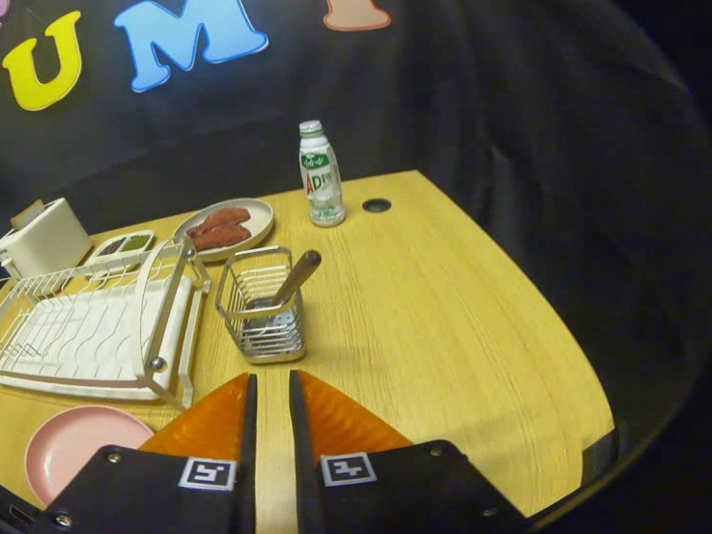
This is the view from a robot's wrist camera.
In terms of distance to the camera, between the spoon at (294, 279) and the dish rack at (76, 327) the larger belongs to the dish rack.
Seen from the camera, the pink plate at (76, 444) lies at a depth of 17.4 cm.
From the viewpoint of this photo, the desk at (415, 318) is 33.1 cm away.
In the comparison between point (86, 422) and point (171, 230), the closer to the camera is point (86, 422).
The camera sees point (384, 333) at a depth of 31.7 cm.
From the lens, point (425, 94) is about 62.1 cm away.
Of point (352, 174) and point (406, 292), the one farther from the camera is point (352, 174).
